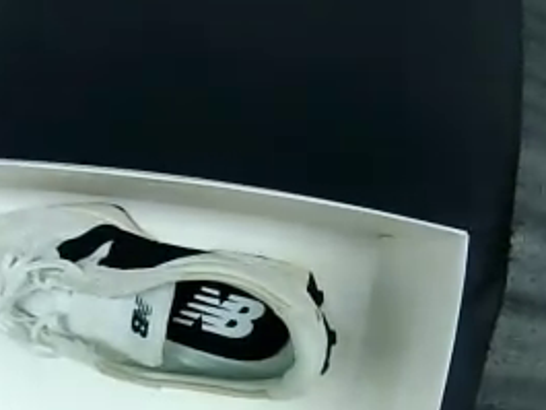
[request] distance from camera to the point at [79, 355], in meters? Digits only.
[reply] 0.230
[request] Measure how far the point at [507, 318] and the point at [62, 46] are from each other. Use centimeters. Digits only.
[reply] 45.8
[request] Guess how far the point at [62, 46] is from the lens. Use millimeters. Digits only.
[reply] 340
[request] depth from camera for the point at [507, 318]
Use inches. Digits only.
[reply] 13.1
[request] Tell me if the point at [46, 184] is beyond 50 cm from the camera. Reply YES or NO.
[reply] NO
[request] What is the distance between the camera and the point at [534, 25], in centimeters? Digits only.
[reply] 36.0
